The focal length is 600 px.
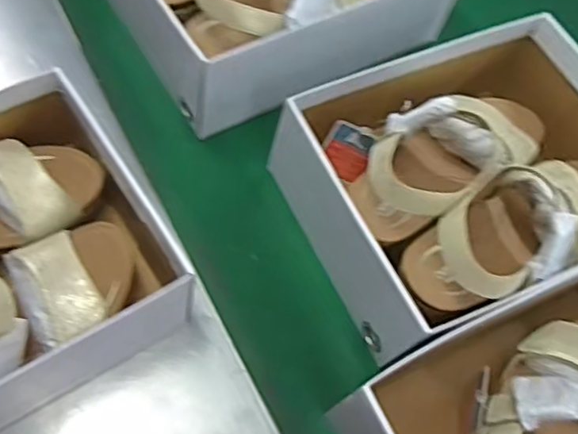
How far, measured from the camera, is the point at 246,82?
549 mm

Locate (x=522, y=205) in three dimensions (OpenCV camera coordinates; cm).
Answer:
(20.1, -0.9, 58.2)

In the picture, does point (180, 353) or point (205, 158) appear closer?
point (180, 353)

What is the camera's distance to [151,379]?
470 millimetres

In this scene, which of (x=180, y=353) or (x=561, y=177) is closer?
(x=180, y=353)

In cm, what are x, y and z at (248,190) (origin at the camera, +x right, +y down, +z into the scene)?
(-4.1, -2.5, 57.1)

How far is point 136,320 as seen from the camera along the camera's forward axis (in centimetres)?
48.0

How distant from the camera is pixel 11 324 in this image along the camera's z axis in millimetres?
362

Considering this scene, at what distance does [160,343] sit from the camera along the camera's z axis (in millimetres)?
482

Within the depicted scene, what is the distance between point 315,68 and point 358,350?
26.9 cm

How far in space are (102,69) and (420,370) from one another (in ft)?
1.529

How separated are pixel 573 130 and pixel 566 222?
0.614 feet

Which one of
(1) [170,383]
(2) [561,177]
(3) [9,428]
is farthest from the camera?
(2) [561,177]

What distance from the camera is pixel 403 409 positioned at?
52.7 cm

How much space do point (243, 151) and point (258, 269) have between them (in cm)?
12.2

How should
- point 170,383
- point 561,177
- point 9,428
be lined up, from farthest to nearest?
point 561,177
point 170,383
point 9,428

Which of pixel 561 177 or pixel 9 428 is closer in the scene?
pixel 9 428

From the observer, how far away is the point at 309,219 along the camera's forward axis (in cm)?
53.8

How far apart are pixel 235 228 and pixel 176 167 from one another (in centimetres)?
8.9

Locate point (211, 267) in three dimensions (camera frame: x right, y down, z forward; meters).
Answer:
(-0.073, 0.046, 0.540)

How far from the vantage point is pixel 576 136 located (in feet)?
1.994

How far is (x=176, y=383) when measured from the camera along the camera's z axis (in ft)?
1.552

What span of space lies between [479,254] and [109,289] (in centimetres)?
29.8
